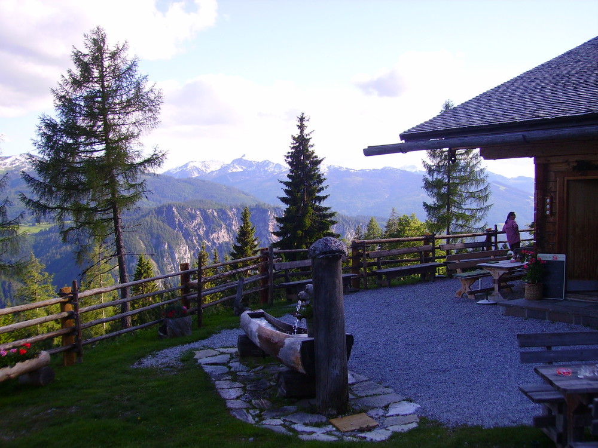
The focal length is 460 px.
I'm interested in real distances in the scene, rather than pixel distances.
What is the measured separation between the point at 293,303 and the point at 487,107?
631 centimetres

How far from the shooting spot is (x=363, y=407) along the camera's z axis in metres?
4.89

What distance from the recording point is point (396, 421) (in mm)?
4496

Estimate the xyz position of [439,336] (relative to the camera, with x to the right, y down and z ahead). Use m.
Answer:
(2.34, 1.86, 7.57)

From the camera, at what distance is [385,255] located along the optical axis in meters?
12.7

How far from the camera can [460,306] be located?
379 inches

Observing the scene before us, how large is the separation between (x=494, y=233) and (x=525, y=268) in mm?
6485

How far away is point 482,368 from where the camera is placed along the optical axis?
5859mm

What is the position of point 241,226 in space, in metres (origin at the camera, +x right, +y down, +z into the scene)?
(-4.98, 0.23, 39.41)

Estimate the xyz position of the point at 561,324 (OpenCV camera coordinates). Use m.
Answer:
(4.39, 1.68, 7.64)

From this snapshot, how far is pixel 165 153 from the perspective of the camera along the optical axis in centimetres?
1878

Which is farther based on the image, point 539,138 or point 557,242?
point 557,242

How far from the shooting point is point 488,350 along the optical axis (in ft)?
21.6

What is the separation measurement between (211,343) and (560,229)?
6.77 metres

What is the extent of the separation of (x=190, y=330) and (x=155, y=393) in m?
3.21

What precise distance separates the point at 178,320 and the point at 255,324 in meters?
2.72

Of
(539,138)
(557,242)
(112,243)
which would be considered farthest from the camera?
(112,243)

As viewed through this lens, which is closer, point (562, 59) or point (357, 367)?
point (357, 367)

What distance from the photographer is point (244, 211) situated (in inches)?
1650

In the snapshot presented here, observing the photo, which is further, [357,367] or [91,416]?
[357,367]

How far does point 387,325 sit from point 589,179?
4481 millimetres

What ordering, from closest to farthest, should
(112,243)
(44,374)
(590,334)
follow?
(590,334)
(44,374)
(112,243)

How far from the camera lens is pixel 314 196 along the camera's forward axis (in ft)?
104
